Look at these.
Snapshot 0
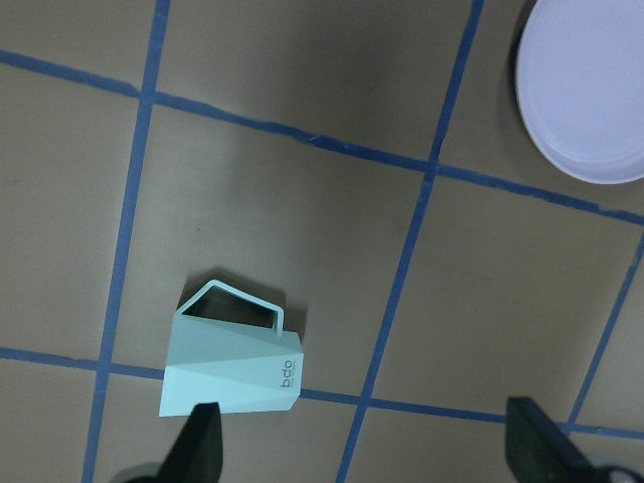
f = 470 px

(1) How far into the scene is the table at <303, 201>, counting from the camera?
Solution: 400mm
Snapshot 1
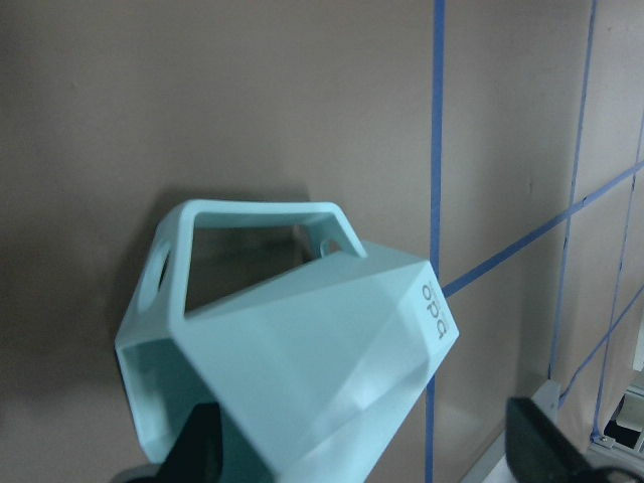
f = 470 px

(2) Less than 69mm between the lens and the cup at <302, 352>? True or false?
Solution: False
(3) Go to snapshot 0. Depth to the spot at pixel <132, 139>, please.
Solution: 364mm
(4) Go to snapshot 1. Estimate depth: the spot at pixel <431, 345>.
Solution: 169mm
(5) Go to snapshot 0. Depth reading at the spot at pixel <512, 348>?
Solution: 475mm
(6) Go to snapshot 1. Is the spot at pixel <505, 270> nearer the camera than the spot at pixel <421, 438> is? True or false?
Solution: False
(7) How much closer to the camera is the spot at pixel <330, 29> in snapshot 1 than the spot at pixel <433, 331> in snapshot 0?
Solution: 263mm
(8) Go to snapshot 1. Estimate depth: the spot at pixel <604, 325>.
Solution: 670mm
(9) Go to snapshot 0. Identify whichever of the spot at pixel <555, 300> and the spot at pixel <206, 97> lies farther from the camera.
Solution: The spot at pixel <555, 300>
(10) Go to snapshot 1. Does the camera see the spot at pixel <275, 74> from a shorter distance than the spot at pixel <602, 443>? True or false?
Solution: True
